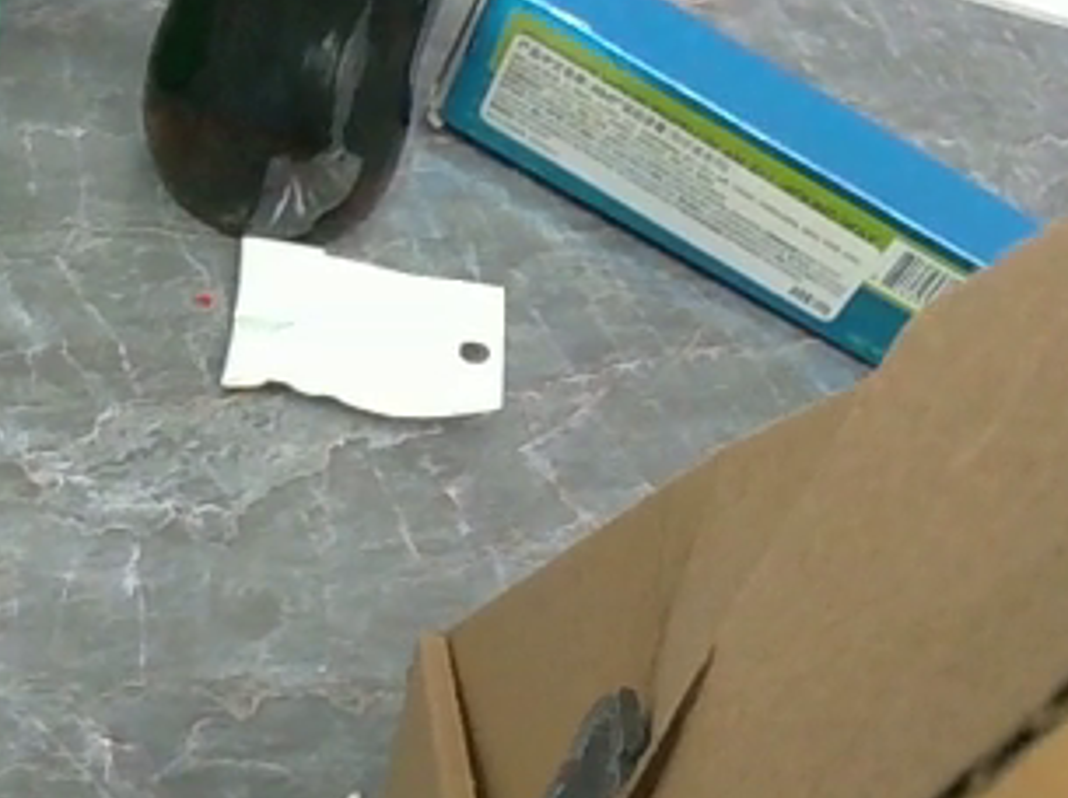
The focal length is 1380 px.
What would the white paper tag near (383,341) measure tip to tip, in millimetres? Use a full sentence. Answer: Physically, the white paper tag near (383,341) is about 66 mm in length.
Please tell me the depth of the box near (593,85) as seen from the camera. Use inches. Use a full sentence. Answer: In camera coordinates, the box near (593,85) has a depth of 14.9 in.
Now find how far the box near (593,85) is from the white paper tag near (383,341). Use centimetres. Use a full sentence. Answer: The straight-line distance between the white paper tag near (383,341) and the box near (593,85) is 9.9 cm.
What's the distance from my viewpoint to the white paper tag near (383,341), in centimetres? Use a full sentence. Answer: From the viewpoint of this photo, the white paper tag near (383,341) is 34.3 cm away.
